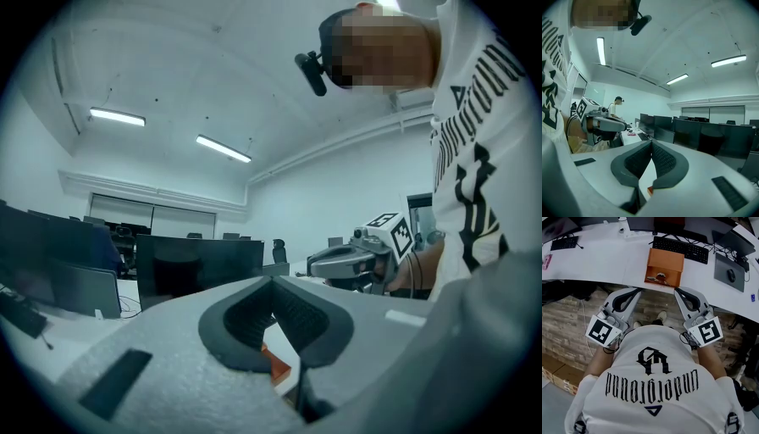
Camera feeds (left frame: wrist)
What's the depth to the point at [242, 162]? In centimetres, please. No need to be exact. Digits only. 371
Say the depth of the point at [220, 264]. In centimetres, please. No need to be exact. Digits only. 56
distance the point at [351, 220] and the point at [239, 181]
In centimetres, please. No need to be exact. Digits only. 355
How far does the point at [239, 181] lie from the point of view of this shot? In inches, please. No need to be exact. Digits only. 168
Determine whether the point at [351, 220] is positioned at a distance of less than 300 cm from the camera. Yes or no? Yes
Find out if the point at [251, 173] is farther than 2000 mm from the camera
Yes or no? Yes
